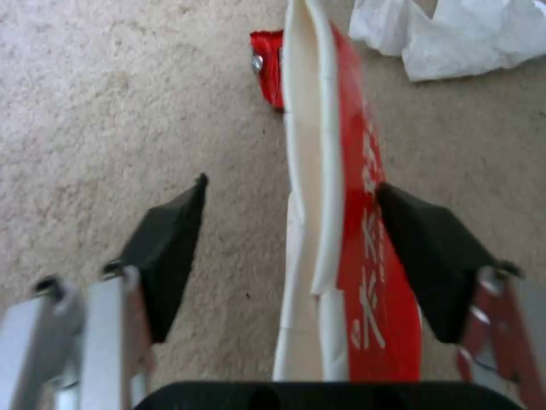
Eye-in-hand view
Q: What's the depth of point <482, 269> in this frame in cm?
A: 8.4
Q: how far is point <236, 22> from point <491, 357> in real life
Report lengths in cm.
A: 26.0
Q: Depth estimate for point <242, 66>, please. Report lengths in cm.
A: 23.5
